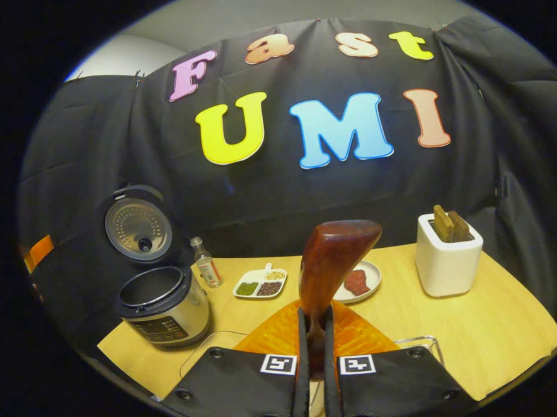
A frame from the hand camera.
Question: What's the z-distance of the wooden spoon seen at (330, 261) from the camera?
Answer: ~3.4 in

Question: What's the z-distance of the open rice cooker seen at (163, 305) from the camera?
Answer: ~11.9 in

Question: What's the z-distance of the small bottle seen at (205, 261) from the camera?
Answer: ~23.8 in

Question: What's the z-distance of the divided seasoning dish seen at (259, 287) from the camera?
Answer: ~22.4 in

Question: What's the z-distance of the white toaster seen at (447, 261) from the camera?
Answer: ~10.8 in

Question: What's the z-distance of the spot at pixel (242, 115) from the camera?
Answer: ~29.9 in

